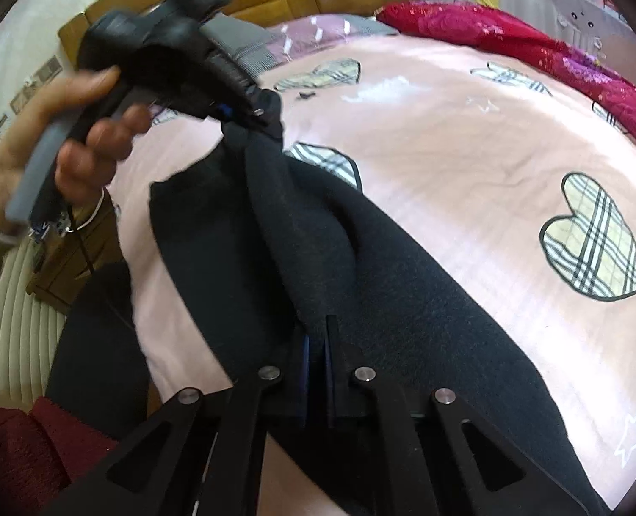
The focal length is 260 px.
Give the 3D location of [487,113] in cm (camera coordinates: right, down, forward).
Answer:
(26.5, -22.3, 29.5)

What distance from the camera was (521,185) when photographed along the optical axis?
0.216 m

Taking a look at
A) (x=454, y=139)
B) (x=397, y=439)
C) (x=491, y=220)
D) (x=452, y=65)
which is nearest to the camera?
(x=397, y=439)

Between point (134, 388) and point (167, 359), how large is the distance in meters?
0.053

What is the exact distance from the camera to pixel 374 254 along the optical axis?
148 mm

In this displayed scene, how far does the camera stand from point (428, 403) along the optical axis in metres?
0.066

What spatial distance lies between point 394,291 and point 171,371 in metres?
0.201

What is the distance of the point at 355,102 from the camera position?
0.358 meters

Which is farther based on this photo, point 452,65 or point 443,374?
point 452,65

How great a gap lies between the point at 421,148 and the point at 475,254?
151 mm

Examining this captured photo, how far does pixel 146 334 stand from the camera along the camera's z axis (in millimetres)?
220

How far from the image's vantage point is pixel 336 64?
488 mm

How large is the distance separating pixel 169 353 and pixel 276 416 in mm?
193

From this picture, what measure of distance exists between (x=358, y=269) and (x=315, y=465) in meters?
0.120

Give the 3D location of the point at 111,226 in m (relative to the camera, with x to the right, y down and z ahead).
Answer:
(-0.633, -0.096, 0.612)

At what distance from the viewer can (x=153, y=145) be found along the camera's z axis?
445 millimetres

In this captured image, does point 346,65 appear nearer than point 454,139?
No

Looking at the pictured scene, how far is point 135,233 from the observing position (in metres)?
0.309

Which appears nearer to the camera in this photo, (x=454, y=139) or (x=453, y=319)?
(x=453, y=319)

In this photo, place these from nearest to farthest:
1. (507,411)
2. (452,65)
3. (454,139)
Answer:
(507,411) < (454,139) < (452,65)

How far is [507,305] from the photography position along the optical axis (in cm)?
16.0

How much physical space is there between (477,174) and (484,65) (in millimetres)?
469

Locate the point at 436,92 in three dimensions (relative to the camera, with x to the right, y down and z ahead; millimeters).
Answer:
(203, -280, 345)
